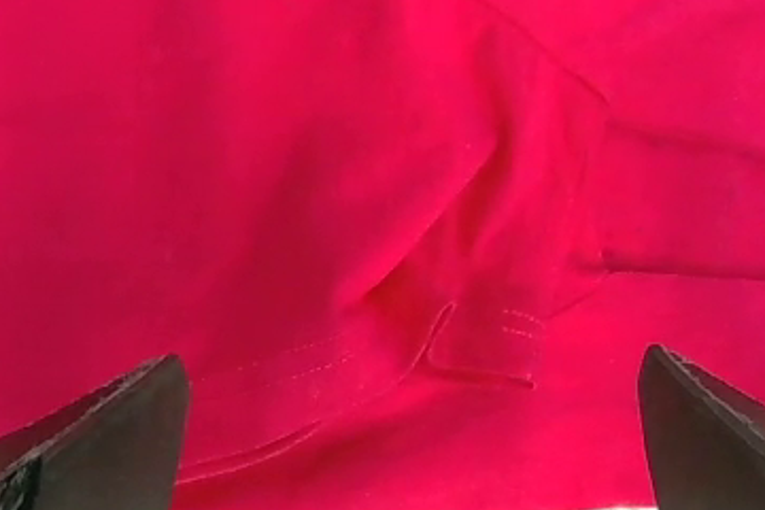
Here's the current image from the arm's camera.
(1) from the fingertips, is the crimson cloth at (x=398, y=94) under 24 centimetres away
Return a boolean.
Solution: True
